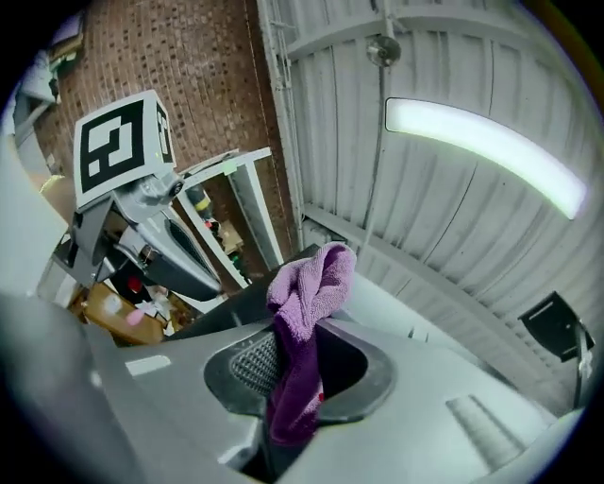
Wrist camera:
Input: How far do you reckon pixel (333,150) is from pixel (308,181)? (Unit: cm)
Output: 65 cm
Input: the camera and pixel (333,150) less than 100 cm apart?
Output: no
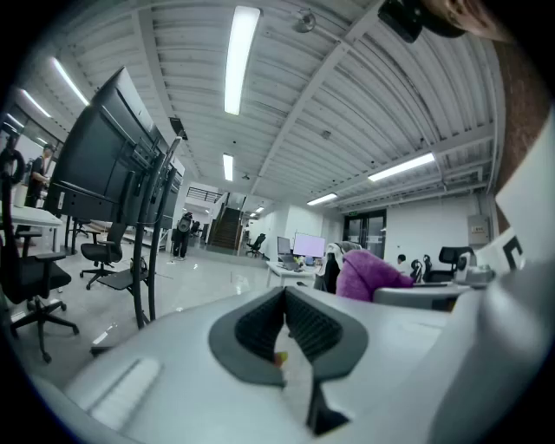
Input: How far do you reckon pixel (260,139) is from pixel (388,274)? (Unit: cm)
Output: 266 cm
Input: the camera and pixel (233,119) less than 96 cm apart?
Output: no
